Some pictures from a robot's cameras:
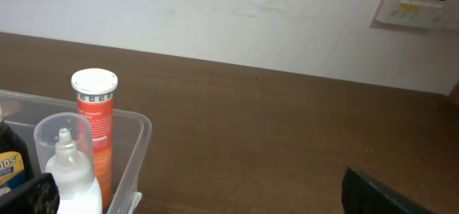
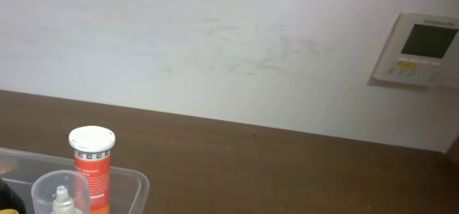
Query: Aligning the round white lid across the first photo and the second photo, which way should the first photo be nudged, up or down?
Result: down
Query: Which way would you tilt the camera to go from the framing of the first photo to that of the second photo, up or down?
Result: up
